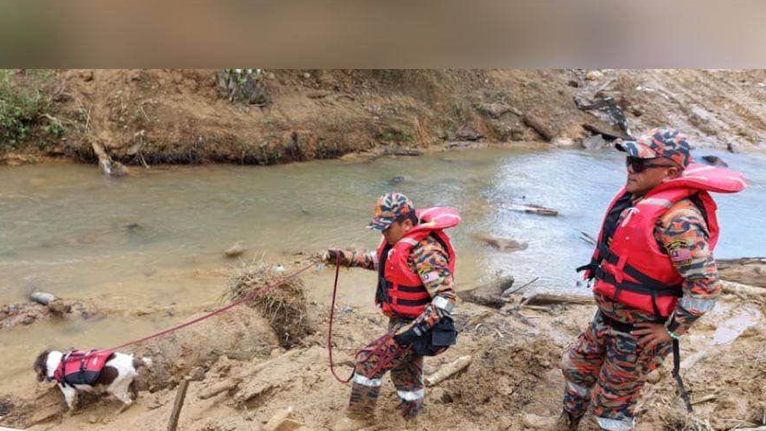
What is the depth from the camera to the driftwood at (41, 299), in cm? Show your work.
Opposite edges: (29, 294), (56, 301)
Actual size parallel to the image plane ≈ 35.9 cm
Size in the image = √((56 - 29)² + (301 - 294)²) = 28 px
Focal length ≈ 520 px
Depth = focal length × actual size / size in the image = 520 × 35.9 / 28 = 666.7 cm
